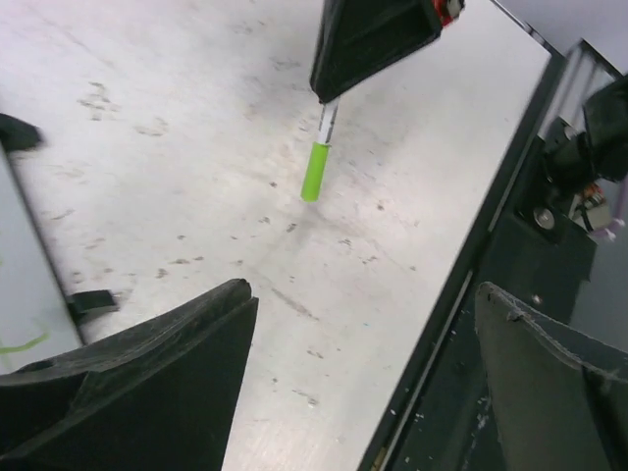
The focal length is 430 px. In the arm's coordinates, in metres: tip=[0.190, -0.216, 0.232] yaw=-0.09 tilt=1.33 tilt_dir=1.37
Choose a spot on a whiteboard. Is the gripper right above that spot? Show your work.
Whiteboard: pixel (19, 328)
Going straight down, the gripper lands at: (256, 365)
Offset right in the image: about -0.140 m
Offset up in the image: about 0.002 m
Image right, in the arm's axes = (cos(yaw), sin(yaw)) = (cos(-0.09), sin(-0.09)) = (0.996, -0.090)
Image up, in the arm's axes = (-sin(yaw), cos(yaw)) = (0.090, 0.996)
Move = offset right * image right + offset up * image up = -0.140 * (0.996, -0.090) + 0.002 * (0.090, 0.996) = (-0.139, 0.015) m
Target = tip + move = (0.190, -0.216) + (-0.139, 0.015) = (0.051, -0.201) m
Length of the move = sqrt((-0.139)^2 + 0.015^2) = 0.140 m
Lined up (within 0.02 m)? 0.140 >= 0.02, so no
